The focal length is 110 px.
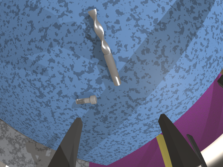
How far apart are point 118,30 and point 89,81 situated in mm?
94

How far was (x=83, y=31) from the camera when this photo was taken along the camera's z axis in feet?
0.475

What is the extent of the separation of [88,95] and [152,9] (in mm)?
178

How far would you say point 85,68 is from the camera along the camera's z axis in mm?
173

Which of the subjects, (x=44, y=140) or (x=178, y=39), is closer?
(x=178, y=39)

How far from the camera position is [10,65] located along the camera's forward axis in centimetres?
16.0

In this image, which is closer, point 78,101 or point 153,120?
point 78,101

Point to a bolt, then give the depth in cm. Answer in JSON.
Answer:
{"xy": [87, 100], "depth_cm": 19.0}

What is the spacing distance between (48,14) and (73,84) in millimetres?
123

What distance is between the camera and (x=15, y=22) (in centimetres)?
12.3

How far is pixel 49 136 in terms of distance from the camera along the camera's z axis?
27.0 centimetres

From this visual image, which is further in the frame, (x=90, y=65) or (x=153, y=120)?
(x=153, y=120)

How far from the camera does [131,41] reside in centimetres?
15.4

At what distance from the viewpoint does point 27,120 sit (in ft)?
0.790

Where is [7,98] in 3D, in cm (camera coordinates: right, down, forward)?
(-27.4, 3.9, 20.2)

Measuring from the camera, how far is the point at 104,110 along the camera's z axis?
218mm

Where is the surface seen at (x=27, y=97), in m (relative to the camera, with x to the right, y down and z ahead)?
(-0.188, 0.032, 0.200)

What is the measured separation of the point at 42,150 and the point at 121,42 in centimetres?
62.8
